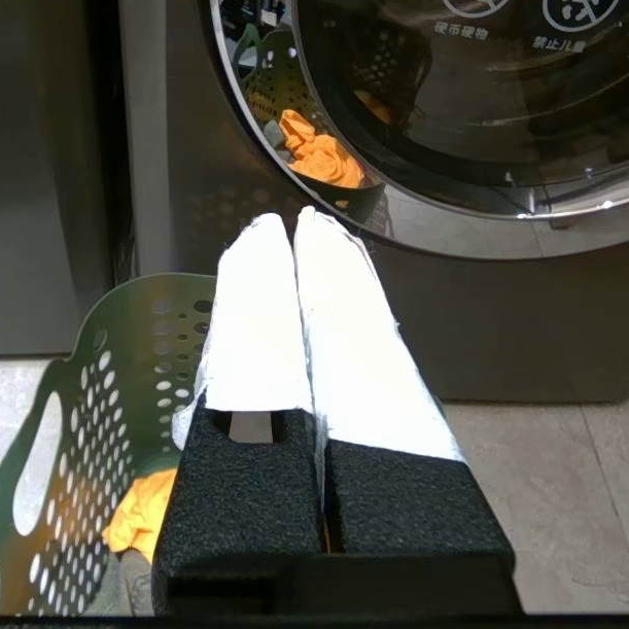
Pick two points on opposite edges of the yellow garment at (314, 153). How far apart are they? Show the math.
Physical span ~ 8.5 cm
Edge pixels: (283, 132), (360, 186)
Apparent span = sqrt((360 - 283)**2 + (186 - 132)**2) = 94 px
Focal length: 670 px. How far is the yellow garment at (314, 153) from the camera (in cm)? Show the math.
Depth = focal length * physical span / apparent span = 670 * 8.5 / 94 = 60.6 cm
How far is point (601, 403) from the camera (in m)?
0.872
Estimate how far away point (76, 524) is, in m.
0.556
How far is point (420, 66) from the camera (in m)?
0.516
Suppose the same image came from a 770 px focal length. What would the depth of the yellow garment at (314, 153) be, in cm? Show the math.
Depth = focal length * physical span / apparent span = 770 * 8.5 / 94 = 69.6 cm
